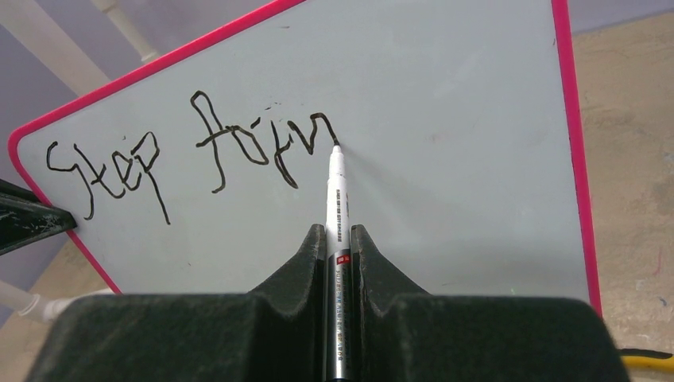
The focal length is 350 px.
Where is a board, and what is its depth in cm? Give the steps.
Location: (179, 159)
Opposite edges: (10, 155), (583, 155)
Apparent size = 583 − 10 = 573 px
Actual size ≈ 35.8 cm
Distance from the camera = focal length × actual size ÷ apparent size = 350 × 35.8 ÷ 573 = 21.9 cm
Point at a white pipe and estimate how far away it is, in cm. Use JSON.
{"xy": [137, 39], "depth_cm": 58.9}
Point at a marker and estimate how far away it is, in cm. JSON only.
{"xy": [338, 362], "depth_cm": 9.1}
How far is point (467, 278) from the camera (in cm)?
21.7
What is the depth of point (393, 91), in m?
0.176
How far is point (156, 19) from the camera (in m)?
0.637
